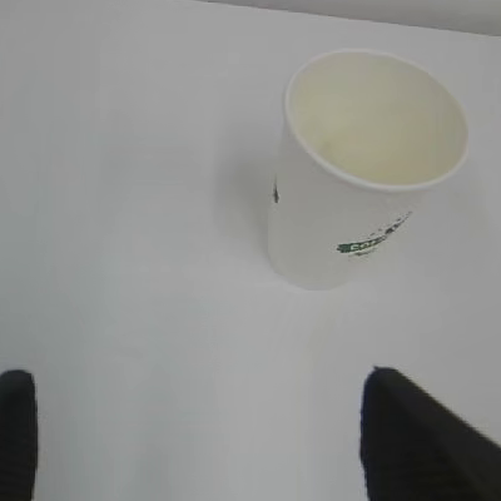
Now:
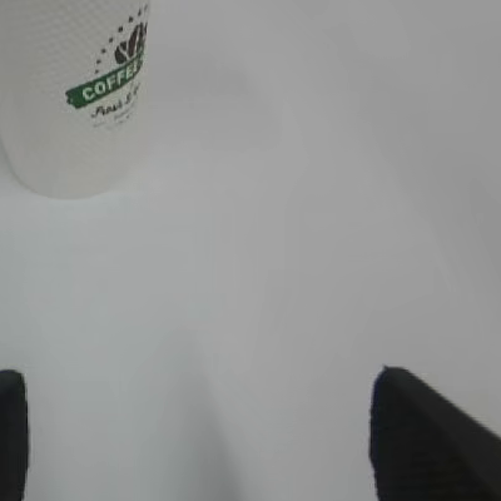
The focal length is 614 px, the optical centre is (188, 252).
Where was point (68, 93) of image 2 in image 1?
[340, 245]
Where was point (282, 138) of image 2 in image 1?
[488, 273]
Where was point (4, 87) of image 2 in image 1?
[293, 224]
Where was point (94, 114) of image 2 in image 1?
[351, 255]
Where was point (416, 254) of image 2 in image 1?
out of view
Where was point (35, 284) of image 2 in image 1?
[269, 361]
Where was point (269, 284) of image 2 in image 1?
hidden
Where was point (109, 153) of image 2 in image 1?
[348, 271]
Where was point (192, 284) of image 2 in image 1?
hidden
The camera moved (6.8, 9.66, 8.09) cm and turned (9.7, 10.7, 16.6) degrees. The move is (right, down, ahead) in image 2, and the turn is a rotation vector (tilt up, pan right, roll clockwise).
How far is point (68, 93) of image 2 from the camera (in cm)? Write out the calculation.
Match in image 1: (340, 245)
Lens distortion: small
Without the rotation = (340, 245) rotated by (-9.7, -10.7, -16.6) degrees = (231, 321)
Shift in y = 321 - 93 = 228 px
Pixels from centre = 321 - 252 = 69 px
Depth = (focal length · move down - pixels from centre · move ahead) / shift = (614 · 9.66 - 69 · 8.09) / 228 = (5931.24 - 558.21) / 228 = 5373.03 / 228 = 23.6 cm
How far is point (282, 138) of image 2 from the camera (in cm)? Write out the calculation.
Match in image 1: (488, 273)
Lens distortion: small
Without the rotation = (488, 273) rotated by (-9.7, -10.7, -16.6) degrees = (368, 306)
Shift in y = 306 - 138 = 168 px
Pixels from centre = 306 - 252 = 54 px
Depth = (focal length · move down - pixels from centre · move ahead) / shift = (614 · 9.66 - 54 · 8.09) / 168 = (5931.24 - 436.86) / 168 = 5494.38 / 168 = 32.7 cm
